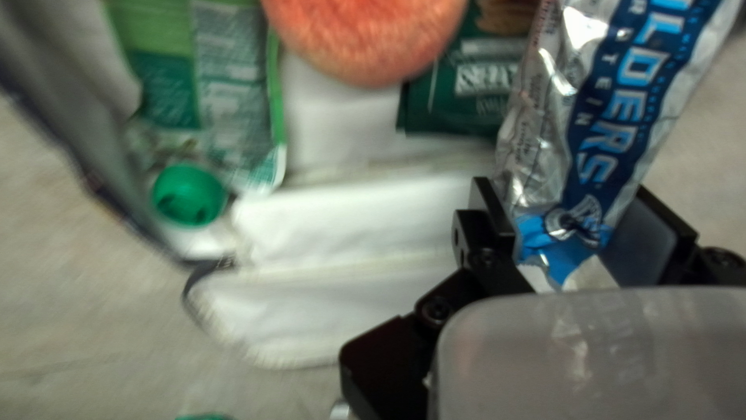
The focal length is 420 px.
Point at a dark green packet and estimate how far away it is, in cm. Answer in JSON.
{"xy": [454, 98], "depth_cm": 19.7}
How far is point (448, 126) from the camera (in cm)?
21.2
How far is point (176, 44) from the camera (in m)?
0.166
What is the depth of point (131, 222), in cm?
18.3
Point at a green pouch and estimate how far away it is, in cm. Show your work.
Location: (200, 44)
Opposite edges: (142, 99), (279, 89)
Size in pixels = √((279 − 142)² + (99 − 89)²) = 137 px
True size ≈ 5.8 cm
Depth = focal length × true size ÷ size in pixels = 420 × 5.8 ÷ 137 = 17.8 cm
